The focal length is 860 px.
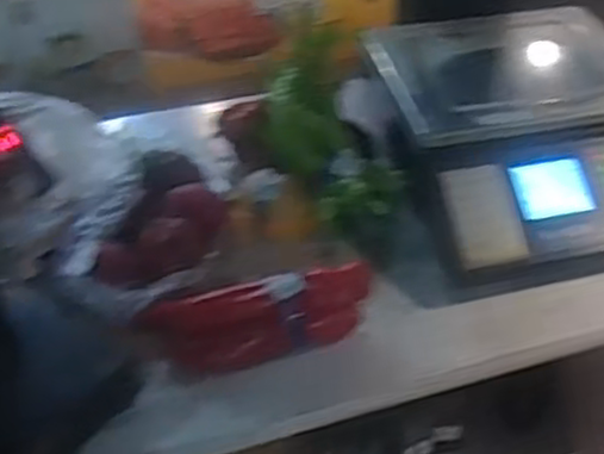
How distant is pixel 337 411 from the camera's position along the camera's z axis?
3.171 feet

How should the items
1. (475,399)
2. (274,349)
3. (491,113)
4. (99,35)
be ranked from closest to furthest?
(274,349) < (491,113) < (475,399) < (99,35)

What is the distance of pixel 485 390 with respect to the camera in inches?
48.95

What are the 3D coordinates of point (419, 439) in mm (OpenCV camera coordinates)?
(168, 297, 1235)

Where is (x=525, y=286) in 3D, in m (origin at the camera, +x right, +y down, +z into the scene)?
(0.265, 0.071, 1.004)

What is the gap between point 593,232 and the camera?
3.348 ft

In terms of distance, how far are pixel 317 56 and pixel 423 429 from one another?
1.781 feet

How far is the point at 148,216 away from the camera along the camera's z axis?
1.041 metres

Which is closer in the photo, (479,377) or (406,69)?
(479,377)

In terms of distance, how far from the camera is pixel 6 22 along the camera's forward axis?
2570 mm

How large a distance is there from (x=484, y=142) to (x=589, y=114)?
156mm

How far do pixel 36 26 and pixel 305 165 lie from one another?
178.3cm

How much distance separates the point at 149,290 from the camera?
0.956 m

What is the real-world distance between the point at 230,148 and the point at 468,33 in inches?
15.28

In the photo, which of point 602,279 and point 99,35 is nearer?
point 602,279

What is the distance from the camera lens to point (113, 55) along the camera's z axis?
270.9cm

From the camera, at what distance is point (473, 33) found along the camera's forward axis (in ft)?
4.065

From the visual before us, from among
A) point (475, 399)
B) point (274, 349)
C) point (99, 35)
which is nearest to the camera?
point (274, 349)

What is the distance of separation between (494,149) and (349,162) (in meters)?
0.188

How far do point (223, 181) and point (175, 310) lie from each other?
0.283 metres

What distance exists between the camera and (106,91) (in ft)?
8.994

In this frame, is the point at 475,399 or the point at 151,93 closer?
the point at 475,399

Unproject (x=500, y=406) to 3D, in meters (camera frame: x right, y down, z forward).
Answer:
(0.287, 0.258, 1.239)
